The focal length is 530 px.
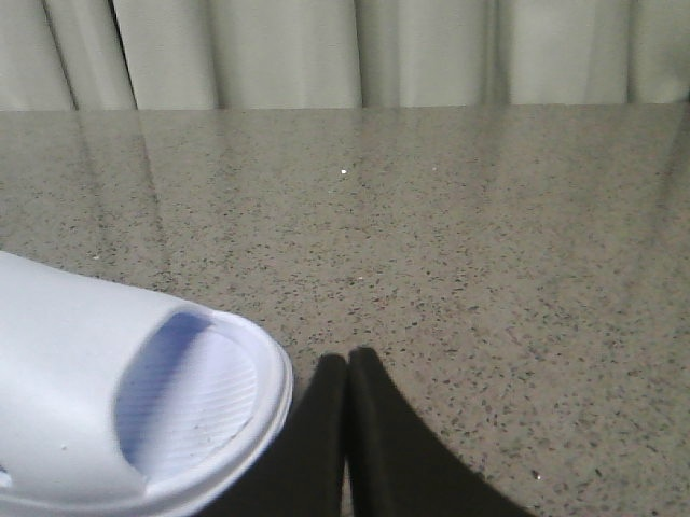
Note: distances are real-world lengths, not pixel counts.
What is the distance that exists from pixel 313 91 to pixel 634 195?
1.218 ft

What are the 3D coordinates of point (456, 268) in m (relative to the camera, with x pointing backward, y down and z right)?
(-0.291, 0.012, 0.059)

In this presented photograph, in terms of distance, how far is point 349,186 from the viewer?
0.400 metres

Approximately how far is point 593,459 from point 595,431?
13 millimetres

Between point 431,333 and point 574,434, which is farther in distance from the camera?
point 431,333

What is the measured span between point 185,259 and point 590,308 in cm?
21.9

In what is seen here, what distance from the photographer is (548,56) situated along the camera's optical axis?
0.585 meters

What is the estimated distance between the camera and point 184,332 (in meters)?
0.211

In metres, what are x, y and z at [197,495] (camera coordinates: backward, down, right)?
(-0.150, 0.070, -0.043)

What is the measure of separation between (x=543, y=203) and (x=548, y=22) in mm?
306

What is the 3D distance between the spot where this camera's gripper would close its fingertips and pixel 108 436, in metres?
0.078

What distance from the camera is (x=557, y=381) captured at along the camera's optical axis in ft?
0.696

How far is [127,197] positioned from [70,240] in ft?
0.224

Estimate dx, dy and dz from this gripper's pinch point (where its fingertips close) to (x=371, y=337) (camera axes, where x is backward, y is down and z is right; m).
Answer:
(-0.123, 0.009, 0.009)

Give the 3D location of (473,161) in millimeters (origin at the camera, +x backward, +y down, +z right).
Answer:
(-441, -72, 104)

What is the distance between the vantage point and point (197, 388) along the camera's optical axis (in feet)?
0.628

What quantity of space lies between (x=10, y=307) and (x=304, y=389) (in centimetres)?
10.8

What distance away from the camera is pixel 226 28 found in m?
0.593

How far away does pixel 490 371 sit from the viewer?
219mm

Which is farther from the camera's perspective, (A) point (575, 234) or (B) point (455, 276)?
(A) point (575, 234)

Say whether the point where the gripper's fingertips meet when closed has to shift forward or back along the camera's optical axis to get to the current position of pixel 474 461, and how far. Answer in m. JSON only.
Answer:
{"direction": "forward", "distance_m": 0.063}

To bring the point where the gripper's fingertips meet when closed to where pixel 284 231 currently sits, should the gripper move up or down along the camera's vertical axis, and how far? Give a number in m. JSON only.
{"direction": "up", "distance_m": 0.042}

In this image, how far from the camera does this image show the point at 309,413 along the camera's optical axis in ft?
0.286

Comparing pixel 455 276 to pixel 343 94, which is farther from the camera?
pixel 343 94

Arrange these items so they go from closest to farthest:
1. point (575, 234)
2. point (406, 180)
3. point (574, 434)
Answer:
point (574, 434)
point (575, 234)
point (406, 180)

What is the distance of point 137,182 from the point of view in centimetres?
41.9

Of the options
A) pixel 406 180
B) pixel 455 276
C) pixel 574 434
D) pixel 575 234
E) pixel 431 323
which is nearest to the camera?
pixel 574 434
